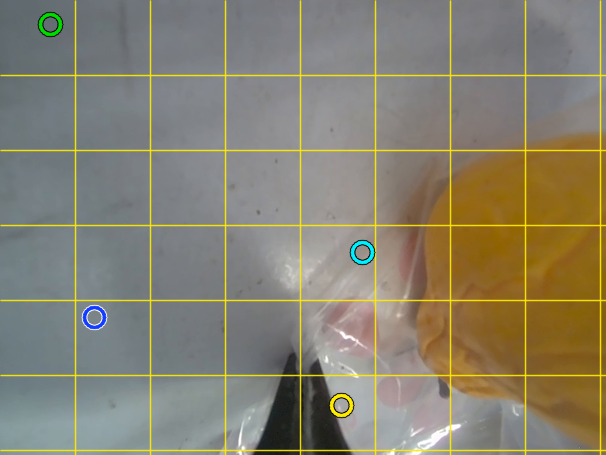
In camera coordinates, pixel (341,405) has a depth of 11 centimetres.
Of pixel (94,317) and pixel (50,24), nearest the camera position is pixel (50,24).
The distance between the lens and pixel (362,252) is 8 centimetres.
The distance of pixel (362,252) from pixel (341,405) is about 7 centimetres.
